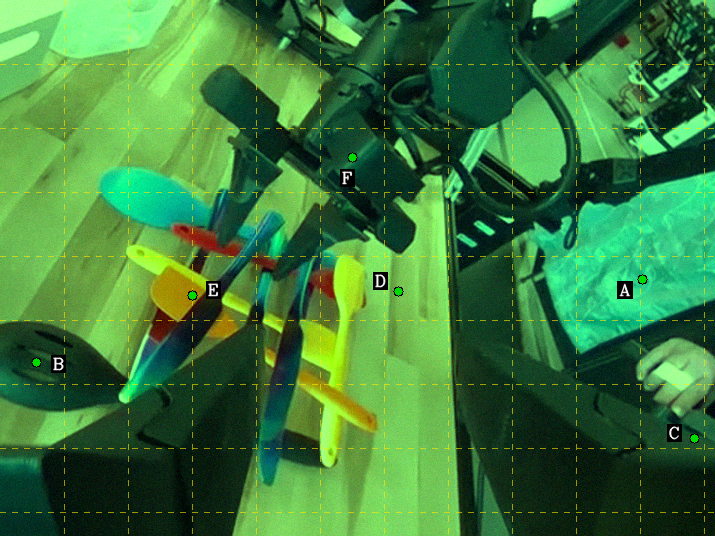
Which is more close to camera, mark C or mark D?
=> Mark C is closer to the camera.
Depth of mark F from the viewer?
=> 304 millimeters from the camera.
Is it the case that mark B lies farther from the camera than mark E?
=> No.
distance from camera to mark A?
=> About 2230 millimeters.
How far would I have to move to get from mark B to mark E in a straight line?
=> Just about 112 millimeters.
